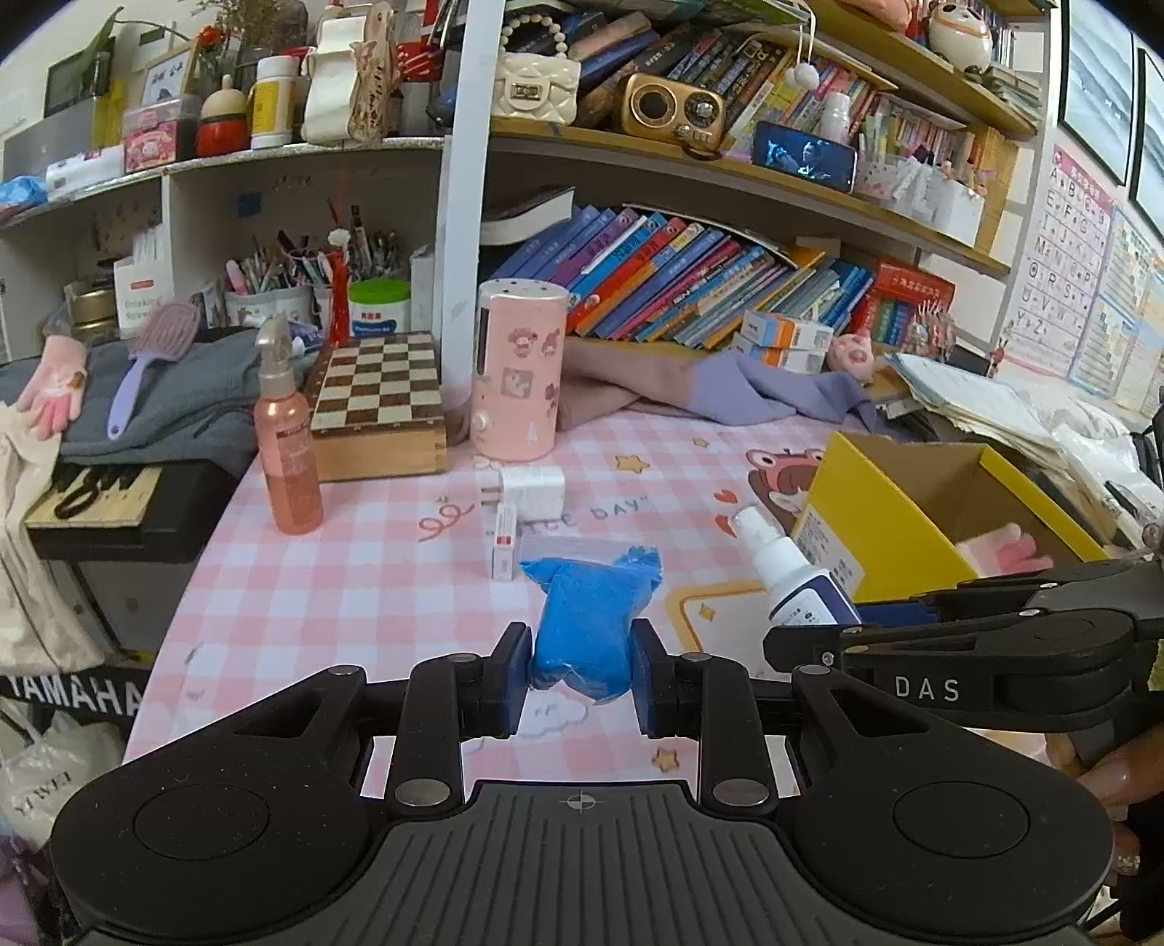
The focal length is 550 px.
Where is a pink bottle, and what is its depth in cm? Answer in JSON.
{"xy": [281, 412], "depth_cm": 34.2}
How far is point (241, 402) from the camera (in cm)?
45.9
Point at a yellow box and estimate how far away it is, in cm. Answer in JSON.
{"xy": [882, 520], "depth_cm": 35.4}
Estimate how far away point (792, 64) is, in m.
0.550
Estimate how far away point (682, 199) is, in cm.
77.9
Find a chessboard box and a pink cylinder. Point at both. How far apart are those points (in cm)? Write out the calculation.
Chessboard box: pixel (361, 438), depth ≈ 44.8 cm
Pink cylinder: pixel (519, 313), depth ≈ 44.6 cm
Difference in the image plane ≈ 17.5 cm
Depth difference = 44.8 - 44.6 = 0.2 cm
Total distance = √(difference in the image plane² + depth difference²) = √(17.5² + 0.2²) = 17.5 cm
